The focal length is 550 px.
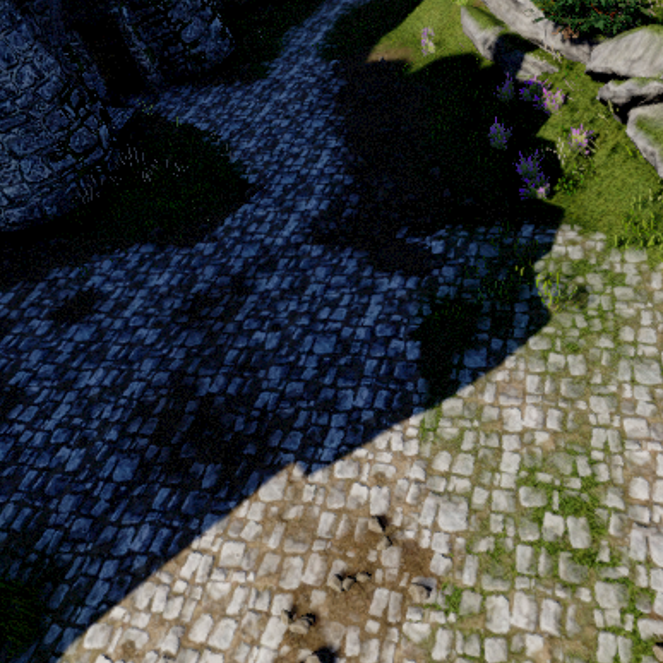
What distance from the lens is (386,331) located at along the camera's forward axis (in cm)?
1013

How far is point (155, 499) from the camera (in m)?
9.13

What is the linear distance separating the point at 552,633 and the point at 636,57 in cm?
1133

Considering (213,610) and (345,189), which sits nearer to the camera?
(213,610)

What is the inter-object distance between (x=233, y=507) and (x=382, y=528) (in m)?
2.33

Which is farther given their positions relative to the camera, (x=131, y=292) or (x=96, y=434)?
(x=131, y=292)

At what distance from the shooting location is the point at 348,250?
12170 mm

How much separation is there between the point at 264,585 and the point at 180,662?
130 cm

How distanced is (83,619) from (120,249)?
28.4 feet

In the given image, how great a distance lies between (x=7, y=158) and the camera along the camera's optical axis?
14.5 meters

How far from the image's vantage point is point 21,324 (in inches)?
514

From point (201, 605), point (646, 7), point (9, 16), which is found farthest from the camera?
point (9, 16)

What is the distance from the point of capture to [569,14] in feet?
41.7

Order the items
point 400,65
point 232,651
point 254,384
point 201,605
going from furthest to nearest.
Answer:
point 400,65 > point 254,384 > point 201,605 > point 232,651

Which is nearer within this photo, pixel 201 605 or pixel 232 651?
pixel 232 651

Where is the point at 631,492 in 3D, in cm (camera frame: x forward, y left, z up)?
(733, -419, -223)

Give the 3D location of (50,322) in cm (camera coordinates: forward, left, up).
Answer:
(1289, 611, 23)

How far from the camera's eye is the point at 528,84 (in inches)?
567

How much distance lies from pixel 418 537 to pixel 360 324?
410 centimetres

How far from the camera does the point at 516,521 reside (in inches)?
294

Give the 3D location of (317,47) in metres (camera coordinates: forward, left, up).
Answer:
(19.60, 0.42, 10.37)

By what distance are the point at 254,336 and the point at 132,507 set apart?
11.7 feet

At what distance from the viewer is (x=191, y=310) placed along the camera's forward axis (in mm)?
12139
